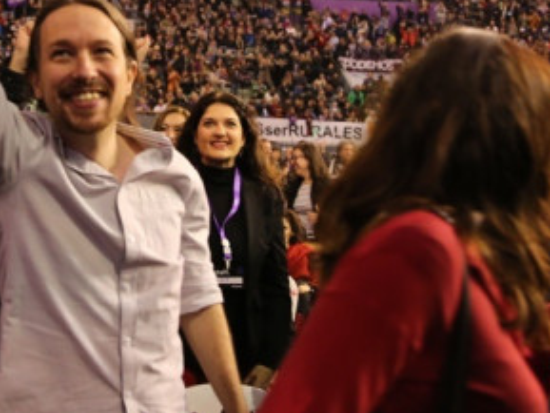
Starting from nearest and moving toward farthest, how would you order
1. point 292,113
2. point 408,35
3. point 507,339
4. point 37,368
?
1. point 507,339
2. point 37,368
3. point 292,113
4. point 408,35

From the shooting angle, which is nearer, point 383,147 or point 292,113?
point 383,147

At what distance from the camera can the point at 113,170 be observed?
1.73 meters

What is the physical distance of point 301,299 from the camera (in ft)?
18.4

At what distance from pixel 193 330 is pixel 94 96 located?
0.60 m

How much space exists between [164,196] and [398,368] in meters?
0.83

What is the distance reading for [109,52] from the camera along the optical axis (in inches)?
63.8

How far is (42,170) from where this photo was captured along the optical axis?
158 centimetres

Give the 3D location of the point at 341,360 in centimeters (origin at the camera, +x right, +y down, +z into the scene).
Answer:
(7, 18, 101)

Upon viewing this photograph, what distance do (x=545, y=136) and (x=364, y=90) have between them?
22032 millimetres

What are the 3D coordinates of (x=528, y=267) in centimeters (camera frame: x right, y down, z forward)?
(33, 8, 119)

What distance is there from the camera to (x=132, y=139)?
1828 mm

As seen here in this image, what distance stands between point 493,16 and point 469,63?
98.3 feet

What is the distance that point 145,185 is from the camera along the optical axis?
172 centimetres

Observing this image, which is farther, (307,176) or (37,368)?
(307,176)

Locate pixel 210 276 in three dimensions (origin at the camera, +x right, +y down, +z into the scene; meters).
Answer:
(-0.15, 0.16, 1.92)

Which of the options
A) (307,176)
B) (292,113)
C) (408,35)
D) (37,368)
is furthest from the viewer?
(408,35)

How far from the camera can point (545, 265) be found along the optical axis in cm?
122

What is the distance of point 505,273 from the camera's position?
1.17m

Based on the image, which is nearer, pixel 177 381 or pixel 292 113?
pixel 177 381

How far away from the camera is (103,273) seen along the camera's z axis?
160 centimetres

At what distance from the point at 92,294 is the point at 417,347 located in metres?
0.74

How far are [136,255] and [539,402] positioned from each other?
773 millimetres
